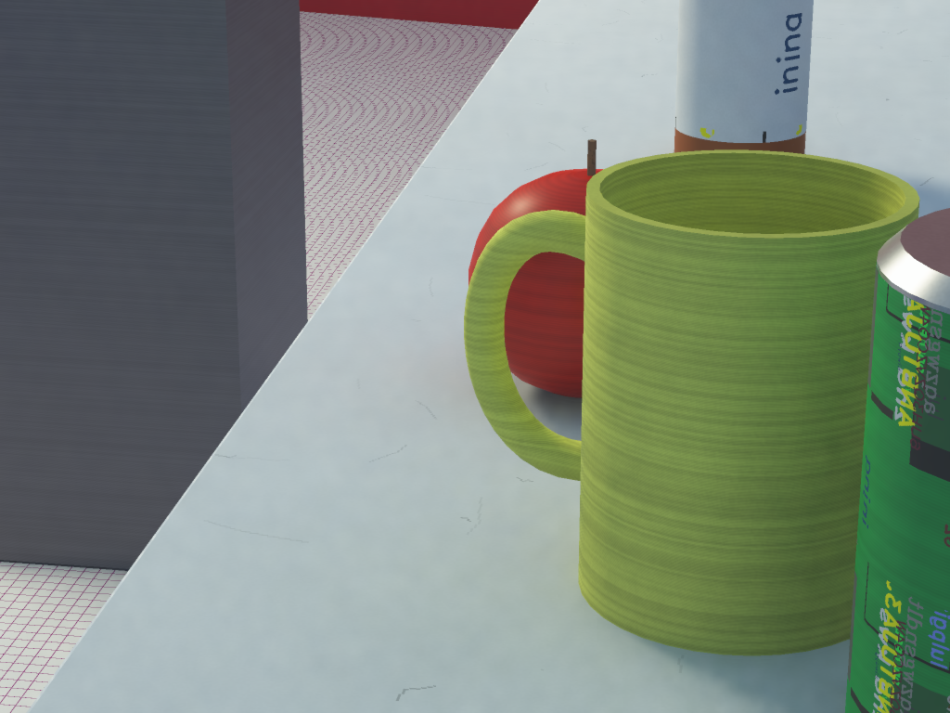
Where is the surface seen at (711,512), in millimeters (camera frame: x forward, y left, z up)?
(460, -51, -34)

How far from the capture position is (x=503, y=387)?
0.518 meters

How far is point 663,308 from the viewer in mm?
449

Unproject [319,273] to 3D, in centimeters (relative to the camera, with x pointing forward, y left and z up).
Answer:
(283.4, 20.9, 11.1)

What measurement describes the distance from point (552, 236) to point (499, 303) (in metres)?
0.026

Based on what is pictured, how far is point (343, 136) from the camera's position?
3546 mm

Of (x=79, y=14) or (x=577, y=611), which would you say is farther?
(x=79, y=14)

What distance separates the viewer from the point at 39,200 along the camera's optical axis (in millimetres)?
1854

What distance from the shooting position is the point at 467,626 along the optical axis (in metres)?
0.483

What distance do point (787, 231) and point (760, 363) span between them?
0.230 ft

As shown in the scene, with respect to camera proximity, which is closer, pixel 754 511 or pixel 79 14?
pixel 754 511

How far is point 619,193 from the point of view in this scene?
1.611ft

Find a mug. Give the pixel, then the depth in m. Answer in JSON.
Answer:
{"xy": [709, 388], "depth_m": 0.450}

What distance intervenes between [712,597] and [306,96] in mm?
3427

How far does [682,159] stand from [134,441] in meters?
1.467

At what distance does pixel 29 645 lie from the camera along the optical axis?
6.003 feet

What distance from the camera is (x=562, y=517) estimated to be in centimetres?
54.0

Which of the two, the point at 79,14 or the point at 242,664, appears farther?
the point at 79,14
